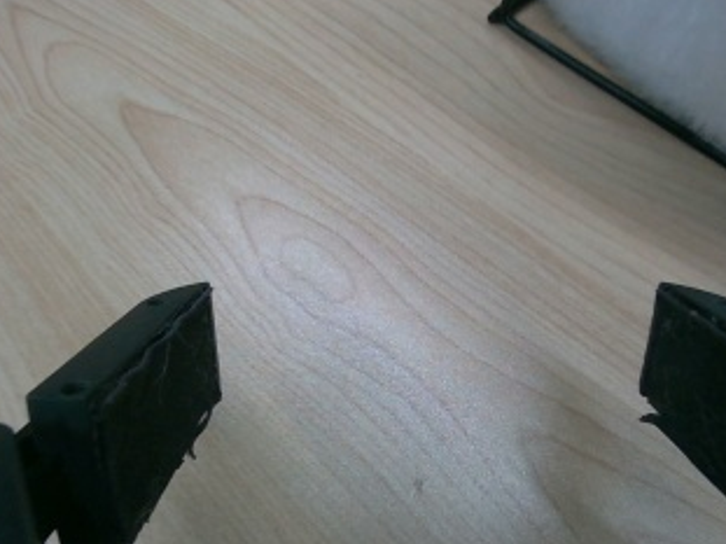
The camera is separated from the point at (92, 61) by 177 mm.
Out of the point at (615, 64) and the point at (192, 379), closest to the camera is the point at (192, 379).
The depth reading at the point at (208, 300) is 89 mm.
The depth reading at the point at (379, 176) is 150 mm.
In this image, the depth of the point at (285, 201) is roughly 147 mm.
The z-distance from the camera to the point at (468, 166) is 150 mm.
